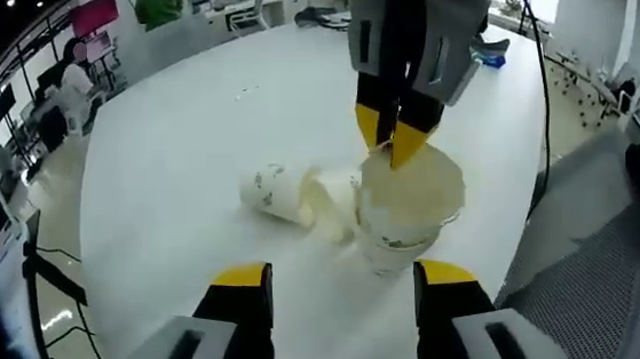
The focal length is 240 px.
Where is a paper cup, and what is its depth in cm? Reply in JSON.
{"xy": [271, 189], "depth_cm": 25.5}
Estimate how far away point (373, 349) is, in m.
0.17
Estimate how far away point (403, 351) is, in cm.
16.3
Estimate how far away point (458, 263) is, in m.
0.23
